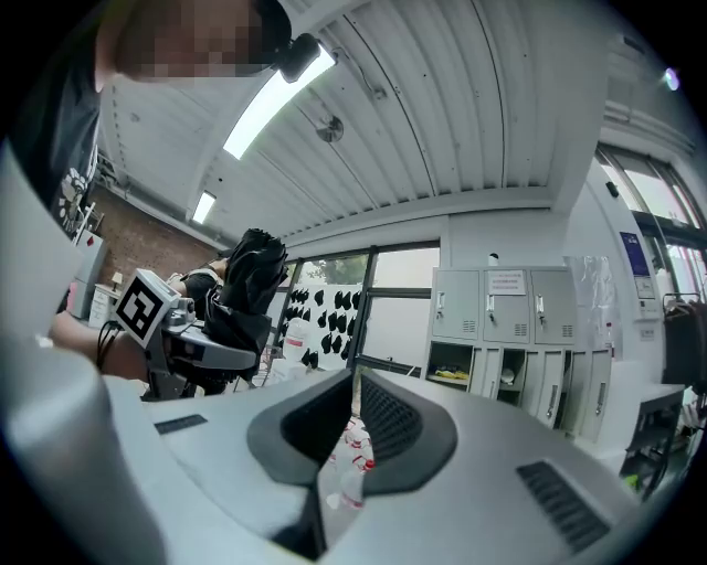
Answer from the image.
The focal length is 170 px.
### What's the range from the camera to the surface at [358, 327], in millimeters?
about 2019mm

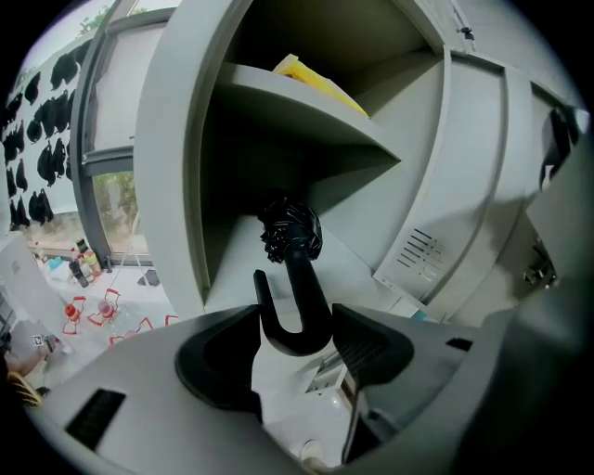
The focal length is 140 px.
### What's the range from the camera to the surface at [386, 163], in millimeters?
about 205mm

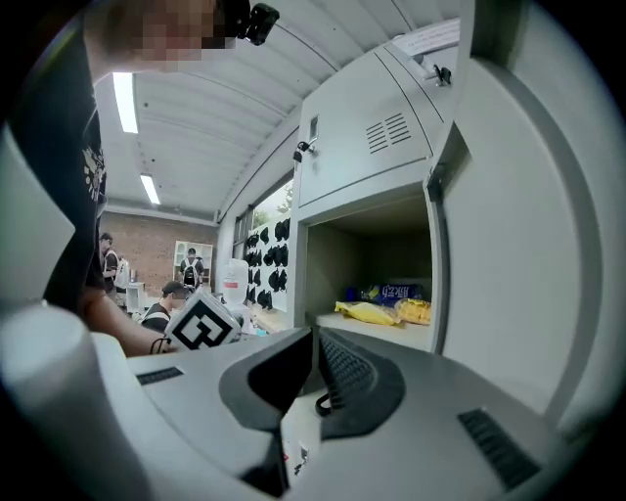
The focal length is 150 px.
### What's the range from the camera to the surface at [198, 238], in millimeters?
about 3604mm

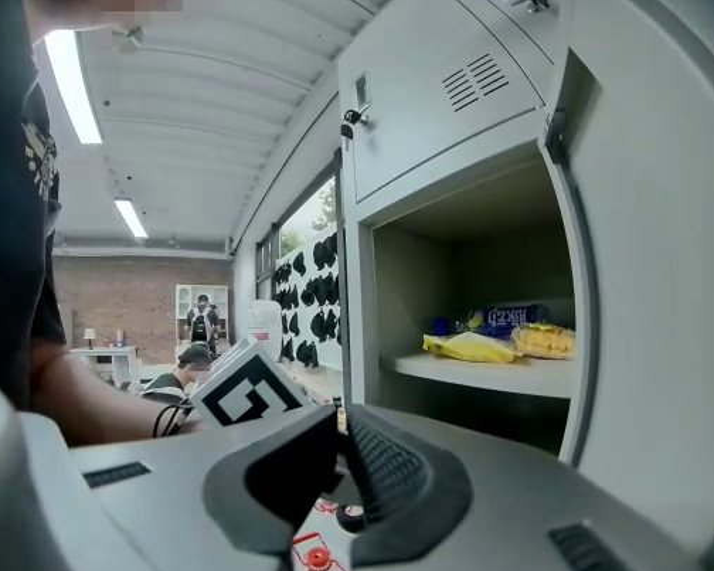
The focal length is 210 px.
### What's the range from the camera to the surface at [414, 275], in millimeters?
about 419mm

